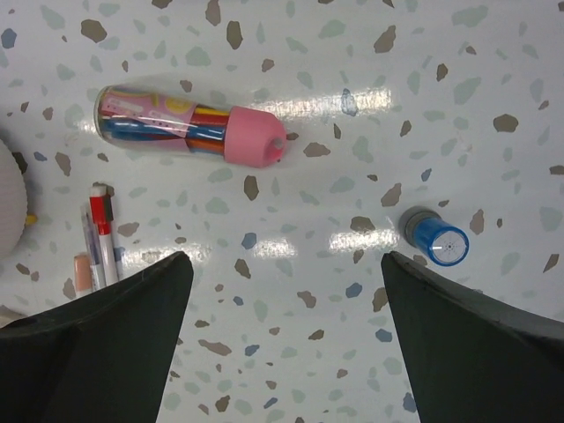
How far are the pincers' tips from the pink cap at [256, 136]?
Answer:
11.9 cm.
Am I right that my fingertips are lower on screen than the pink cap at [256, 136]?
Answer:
Yes.
